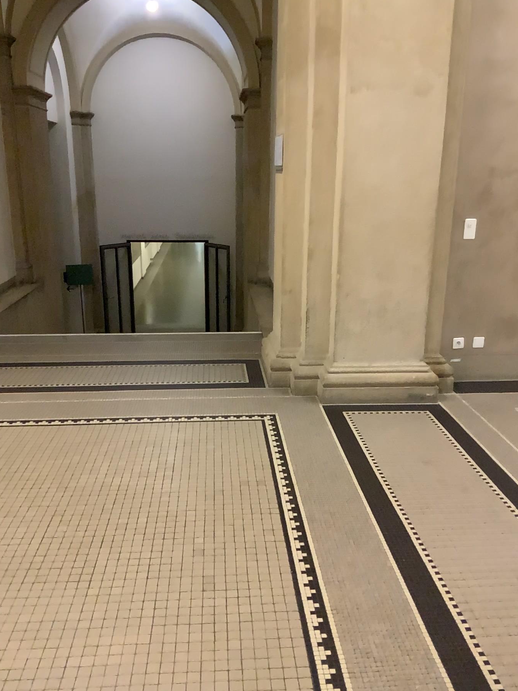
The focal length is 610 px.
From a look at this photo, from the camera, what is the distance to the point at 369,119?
385cm

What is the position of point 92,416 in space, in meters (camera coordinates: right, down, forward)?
(-1.10, 0.47, 4.05)

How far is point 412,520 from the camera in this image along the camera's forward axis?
9.41 feet

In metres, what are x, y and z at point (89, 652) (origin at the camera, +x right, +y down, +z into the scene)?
(-0.57, 1.03, 2.07)

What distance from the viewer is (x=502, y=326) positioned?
470 cm

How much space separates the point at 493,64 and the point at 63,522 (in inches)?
155

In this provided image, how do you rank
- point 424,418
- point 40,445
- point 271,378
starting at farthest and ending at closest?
point 271,378
point 424,418
point 40,445

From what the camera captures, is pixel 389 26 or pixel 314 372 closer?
pixel 389 26

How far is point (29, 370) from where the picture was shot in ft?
15.9

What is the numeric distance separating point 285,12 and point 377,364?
252 centimetres

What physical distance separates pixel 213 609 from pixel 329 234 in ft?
8.69

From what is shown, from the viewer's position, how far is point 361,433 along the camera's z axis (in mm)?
3803

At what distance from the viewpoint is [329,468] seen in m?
3.37

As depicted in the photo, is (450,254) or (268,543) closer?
(268,543)

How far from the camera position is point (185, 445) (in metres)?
3.65

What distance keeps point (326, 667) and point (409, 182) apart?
3.02 metres

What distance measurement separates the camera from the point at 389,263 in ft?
13.6

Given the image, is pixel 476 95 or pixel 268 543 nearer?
pixel 268 543

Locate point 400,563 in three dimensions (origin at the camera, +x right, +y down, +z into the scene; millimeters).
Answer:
(586, 897, 2552)

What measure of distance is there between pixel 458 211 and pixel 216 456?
2.47m

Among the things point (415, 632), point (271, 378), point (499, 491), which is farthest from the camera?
point (271, 378)

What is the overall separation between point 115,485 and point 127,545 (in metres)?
0.55

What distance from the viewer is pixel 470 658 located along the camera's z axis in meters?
2.07
